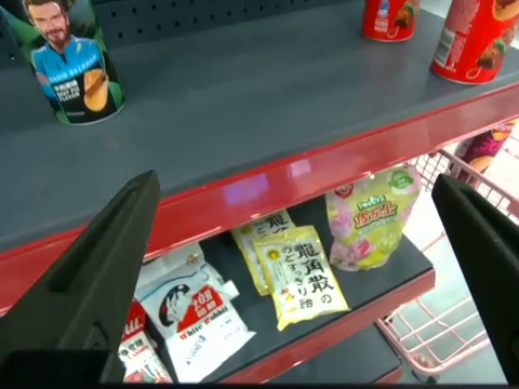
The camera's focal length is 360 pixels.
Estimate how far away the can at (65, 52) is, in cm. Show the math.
Actual size ≈ 6.3 cm
Edges: (32, 69), (102, 34)
Apparent size = √((102 − 32)² + (69 − 34)²) = 78 px
Depth = focal length × actual size ÷ apparent size = 360 × 6.3 ÷ 78 = 29.1 cm
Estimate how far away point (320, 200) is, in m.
0.82
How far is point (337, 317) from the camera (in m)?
0.62
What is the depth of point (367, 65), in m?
0.39
